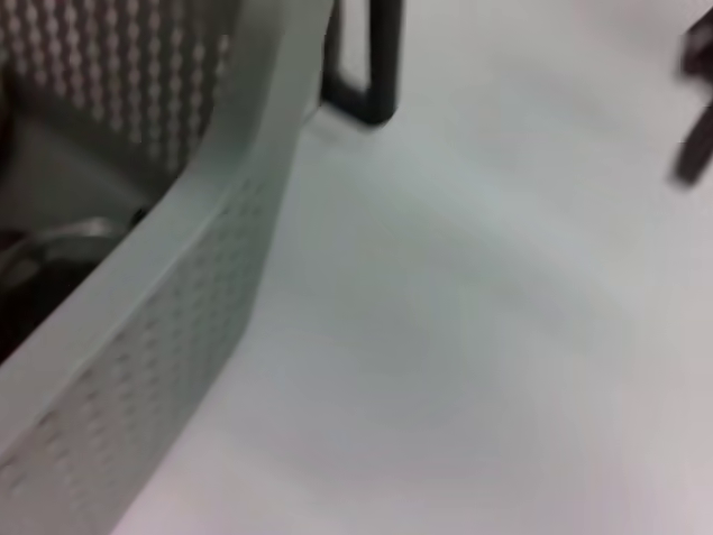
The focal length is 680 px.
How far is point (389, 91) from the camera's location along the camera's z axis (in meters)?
0.328

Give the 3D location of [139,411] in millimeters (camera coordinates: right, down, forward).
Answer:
(-58, 39, 184)

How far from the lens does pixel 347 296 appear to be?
12.28 inches

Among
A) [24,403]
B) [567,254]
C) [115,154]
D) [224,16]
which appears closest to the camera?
[24,403]

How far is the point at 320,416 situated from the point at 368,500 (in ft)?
0.124

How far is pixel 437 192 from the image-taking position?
357 mm

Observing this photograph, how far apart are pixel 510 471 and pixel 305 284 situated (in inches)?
4.67

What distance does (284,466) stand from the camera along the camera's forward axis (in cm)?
26.5

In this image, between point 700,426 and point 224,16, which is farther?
point 700,426

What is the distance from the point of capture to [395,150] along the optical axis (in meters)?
0.366

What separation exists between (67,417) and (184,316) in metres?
0.047

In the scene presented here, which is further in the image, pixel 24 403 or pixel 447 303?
pixel 447 303

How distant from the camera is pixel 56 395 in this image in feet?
0.356

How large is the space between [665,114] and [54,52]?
1.145 feet

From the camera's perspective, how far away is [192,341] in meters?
0.200

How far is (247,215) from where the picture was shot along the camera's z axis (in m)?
0.186

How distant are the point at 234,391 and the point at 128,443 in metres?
0.088

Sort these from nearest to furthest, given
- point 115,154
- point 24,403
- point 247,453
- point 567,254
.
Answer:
point 24,403
point 247,453
point 115,154
point 567,254

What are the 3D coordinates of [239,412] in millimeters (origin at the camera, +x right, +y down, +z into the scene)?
(-47, 58, 272)

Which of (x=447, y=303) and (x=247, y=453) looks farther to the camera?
(x=447, y=303)

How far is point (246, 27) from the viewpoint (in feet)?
0.389

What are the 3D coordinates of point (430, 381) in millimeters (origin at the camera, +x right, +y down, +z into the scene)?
(32, 50, 299)

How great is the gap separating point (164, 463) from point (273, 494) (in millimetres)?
42
